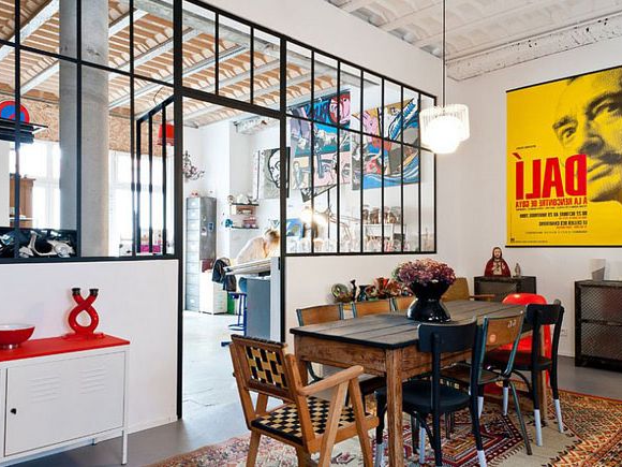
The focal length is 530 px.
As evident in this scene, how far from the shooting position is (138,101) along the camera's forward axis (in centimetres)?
946

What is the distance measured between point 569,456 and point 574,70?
4761 millimetres

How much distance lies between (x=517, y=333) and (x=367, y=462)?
1281 millimetres

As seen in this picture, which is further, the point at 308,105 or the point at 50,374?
the point at 308,105

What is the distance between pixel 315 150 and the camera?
26.0ft

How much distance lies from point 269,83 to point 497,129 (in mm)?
3485

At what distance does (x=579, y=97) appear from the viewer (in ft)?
20.8

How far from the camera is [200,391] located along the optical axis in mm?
4834

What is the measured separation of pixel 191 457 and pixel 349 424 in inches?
47.1

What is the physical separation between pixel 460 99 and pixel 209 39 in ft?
11.5

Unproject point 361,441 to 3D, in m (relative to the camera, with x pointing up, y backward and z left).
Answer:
(-1.06, -2.70, -0.26)

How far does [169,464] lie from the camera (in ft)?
10.4

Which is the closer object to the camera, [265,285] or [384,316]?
[384,316]

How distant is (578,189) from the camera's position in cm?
637

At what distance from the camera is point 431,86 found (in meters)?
6.97

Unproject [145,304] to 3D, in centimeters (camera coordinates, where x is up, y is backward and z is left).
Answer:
(-52, -387, 122)

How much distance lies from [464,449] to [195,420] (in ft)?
6.44

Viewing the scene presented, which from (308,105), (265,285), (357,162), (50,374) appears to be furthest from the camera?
(308,105)

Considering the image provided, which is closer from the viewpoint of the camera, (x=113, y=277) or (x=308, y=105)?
(x=113, y=277)

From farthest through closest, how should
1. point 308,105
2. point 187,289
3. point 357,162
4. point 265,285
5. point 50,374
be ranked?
1. point 187,289
2. point 308,105
3. point 357,162
4. point 265,285
5. point 50,374

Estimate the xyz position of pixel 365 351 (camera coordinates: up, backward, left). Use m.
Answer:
(-0.65, -2.94, -0.30)

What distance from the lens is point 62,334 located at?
3.37 meters

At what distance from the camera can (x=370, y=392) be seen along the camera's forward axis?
3561mm
